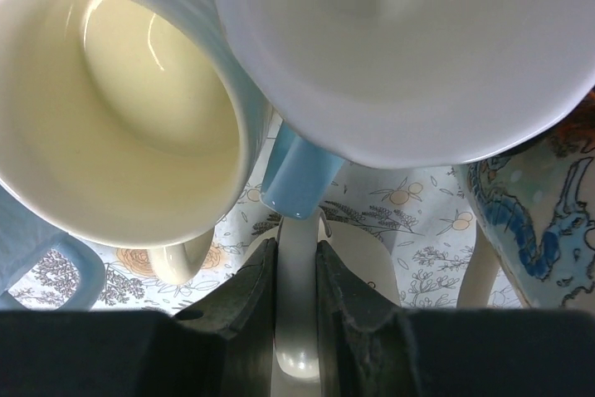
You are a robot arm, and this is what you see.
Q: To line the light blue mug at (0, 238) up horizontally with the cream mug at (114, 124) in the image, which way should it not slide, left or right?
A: left
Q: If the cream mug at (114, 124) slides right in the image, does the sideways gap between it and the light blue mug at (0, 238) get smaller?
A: no
